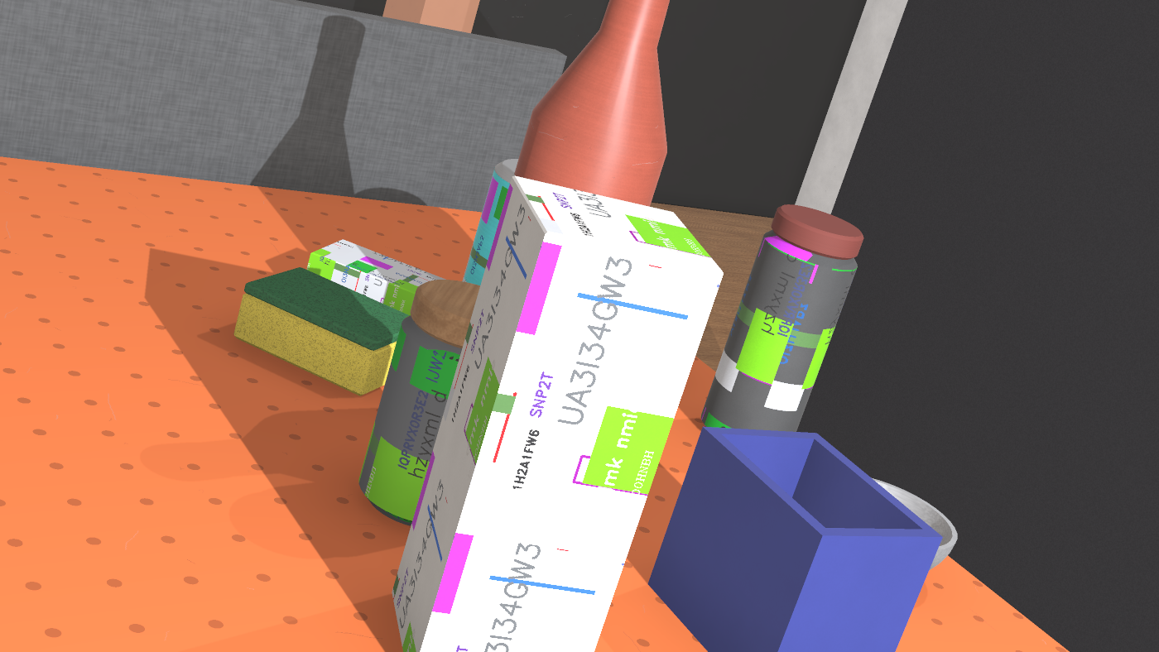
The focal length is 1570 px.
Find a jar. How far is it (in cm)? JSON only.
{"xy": [784, 321], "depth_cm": 95.0}
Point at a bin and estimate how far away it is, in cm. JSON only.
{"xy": [781, 556], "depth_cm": 69.8}
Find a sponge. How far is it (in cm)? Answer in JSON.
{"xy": [320, 328], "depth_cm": 89.5}
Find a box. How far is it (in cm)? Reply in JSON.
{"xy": [553, 424], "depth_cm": 60.6}
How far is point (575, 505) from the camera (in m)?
0.622
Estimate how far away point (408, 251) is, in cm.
116.3
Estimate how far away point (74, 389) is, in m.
0.799
